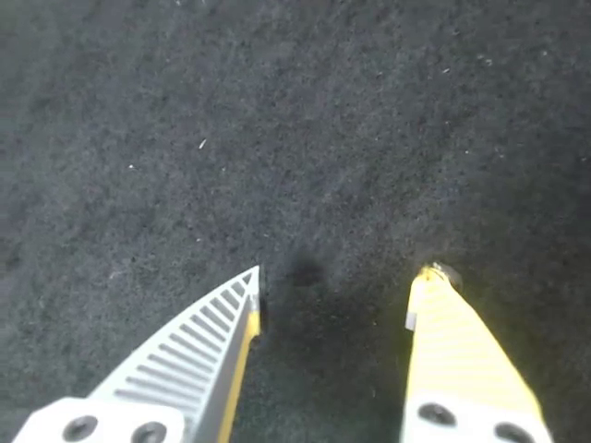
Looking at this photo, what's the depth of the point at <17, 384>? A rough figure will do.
Approximately 6 in.
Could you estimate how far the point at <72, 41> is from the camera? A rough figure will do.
Maybe 5 in.
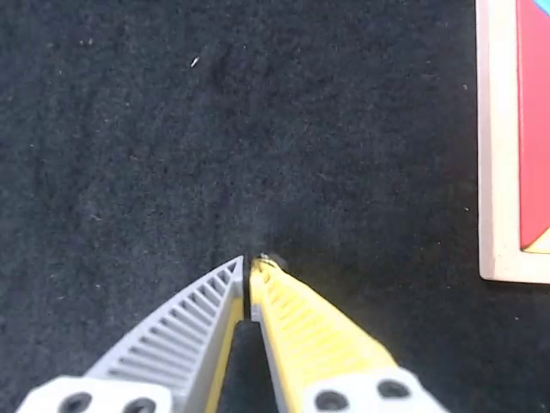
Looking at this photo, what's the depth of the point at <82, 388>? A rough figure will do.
Approximately 3 in.
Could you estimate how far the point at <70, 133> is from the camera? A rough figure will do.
Maybe 6 in.
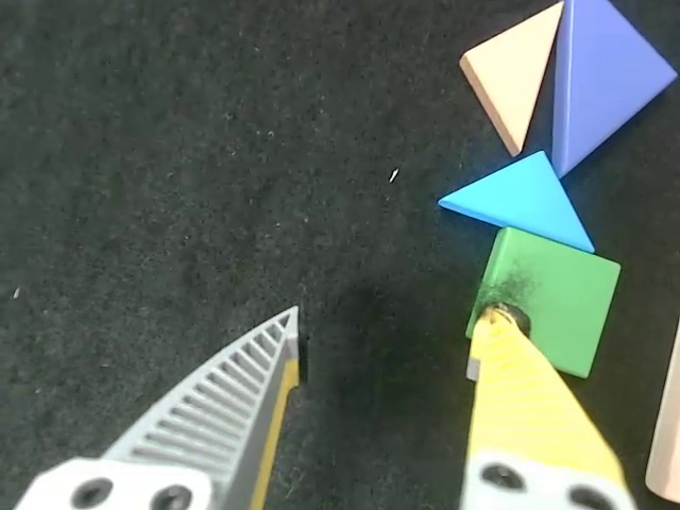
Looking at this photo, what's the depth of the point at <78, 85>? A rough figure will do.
Approximately 6 in.
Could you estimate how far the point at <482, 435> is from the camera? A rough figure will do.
Maybe 4 in.
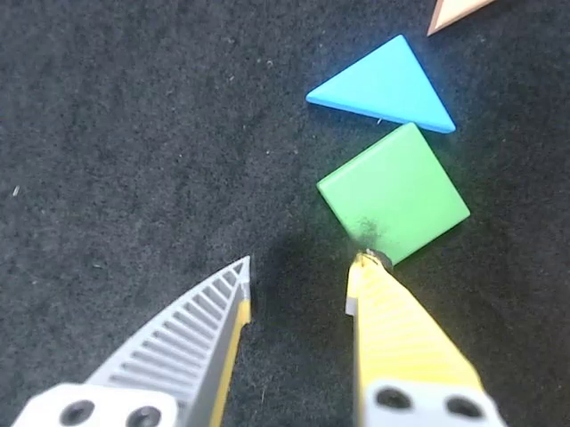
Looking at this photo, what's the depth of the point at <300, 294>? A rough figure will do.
Approximately 5 in.
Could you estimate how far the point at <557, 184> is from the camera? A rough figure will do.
Maybe 5 in.
